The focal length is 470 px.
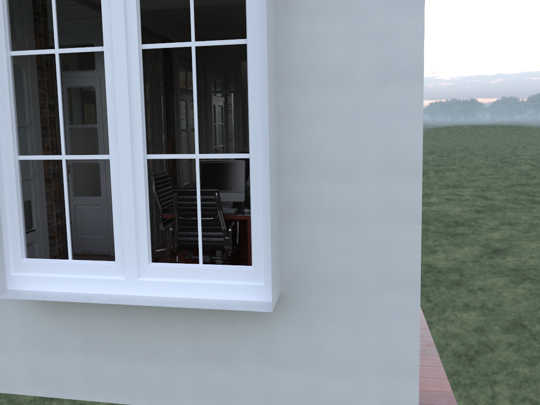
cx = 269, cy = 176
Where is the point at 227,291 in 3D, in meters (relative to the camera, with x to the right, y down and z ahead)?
(-0.21, 0.58, 2.34)

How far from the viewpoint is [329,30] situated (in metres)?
2.25

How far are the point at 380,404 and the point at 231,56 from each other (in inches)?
254

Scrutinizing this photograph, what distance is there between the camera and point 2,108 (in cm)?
247

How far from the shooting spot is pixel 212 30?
23.0ft

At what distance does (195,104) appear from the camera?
7.56 feet

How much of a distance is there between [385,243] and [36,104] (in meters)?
3.13

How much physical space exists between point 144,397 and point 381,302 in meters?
1.44

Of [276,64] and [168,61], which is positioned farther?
[168,61]

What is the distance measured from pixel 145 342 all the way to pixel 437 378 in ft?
5.78

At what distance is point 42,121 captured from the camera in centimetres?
398

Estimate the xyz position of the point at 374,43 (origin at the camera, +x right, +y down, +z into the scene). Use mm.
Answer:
(495, -632, 2220)

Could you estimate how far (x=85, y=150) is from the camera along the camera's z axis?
5.70 metres

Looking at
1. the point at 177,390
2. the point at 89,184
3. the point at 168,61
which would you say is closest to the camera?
the point at 177,390

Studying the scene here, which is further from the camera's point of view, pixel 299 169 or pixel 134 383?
pixel 134 383

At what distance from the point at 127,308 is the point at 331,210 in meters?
1.26

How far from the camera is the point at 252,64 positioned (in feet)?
7.25

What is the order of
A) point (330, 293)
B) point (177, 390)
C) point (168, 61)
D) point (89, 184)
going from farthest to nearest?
point (168, 61) → point (89, 184) → point (177, 390) → point (330, 293)

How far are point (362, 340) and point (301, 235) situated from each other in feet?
2.03

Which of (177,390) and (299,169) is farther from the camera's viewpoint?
(177,390)

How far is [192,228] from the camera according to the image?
4260 mm

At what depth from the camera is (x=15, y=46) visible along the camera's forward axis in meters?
3.67

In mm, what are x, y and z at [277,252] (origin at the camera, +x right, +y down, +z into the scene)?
(38, 380, 2334)
